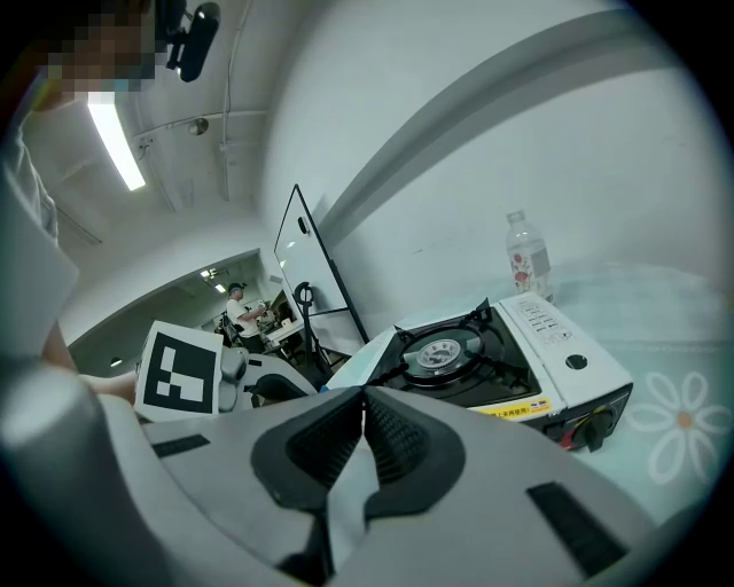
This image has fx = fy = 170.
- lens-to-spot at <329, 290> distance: 1168 mm.
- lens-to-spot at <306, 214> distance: 992 mm.
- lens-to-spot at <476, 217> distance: 626 mm.
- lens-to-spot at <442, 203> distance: 705 mm.
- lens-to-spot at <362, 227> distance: 1134 mm.
